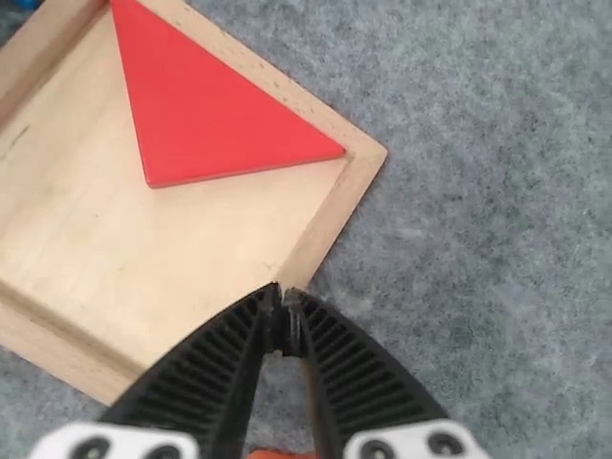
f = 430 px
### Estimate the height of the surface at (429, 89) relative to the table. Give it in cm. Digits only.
0.0

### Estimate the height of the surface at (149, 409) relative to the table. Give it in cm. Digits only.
6.4

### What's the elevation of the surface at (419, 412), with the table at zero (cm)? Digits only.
7.5

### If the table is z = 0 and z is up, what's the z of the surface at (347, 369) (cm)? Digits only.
6.1

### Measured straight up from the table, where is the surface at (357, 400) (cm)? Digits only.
6.9

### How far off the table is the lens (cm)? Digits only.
15.5

